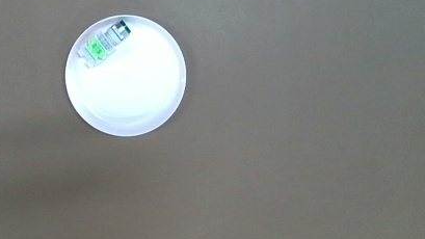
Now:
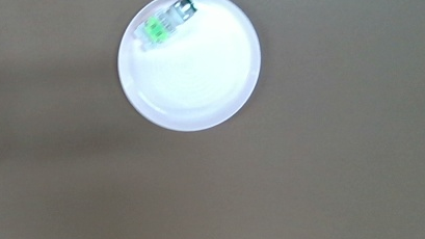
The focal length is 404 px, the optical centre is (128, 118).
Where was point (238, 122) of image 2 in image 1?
[172, 127]
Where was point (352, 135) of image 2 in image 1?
[268, 134]
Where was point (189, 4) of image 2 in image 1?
[124, 27]
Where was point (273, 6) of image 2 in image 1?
[194, 27]
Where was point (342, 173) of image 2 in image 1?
[263, 167]
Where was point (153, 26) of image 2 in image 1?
[93, 45]
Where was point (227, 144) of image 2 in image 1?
[164, 148]
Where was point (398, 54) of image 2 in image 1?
[298, 64]
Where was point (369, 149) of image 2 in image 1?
[283, 145]
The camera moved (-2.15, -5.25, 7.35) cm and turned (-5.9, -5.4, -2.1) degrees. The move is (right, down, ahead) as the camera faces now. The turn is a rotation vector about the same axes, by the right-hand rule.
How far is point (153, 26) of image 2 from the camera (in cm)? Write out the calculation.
Same point in image 1: (93, 45)
Lens distortion: small
With the camera's turn undone = (93, 45) rotated by (5.9, 5.4, 2.1) degrees = (134, 1)
Shift in y = 1 - 26 = -25 px
Pixels from centre = 1 - 118 = -117 px
Depth = (focal length * move down - pixels from centre * move ahead) / shift = (404 * (-5.25) - (-117) * 7.35) / (-25) = (-2121 - (-859.95)) / (-25) = -1261.05 / (-25) = 50.4 cm
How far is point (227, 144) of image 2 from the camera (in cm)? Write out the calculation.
Same point in image 1: (164, 148)
Lens distortion: small
With the camera's turn undone = (164, 148) rotated by (5.9, 5.4, 2.1) degrees = (202, 108)
Shift in y = 108 - 144 = -36 px
Pixels from centre = 108 - 118 = -10 px
Depth = (focal length * move down - pixels from centre * move ahead) / shift = (404 * (-5.25) - (-10) * 7.35) / (-36) = (-2121 - (-73.5)) / (-36) = -2047.5 / (-36) = 56.9 cm
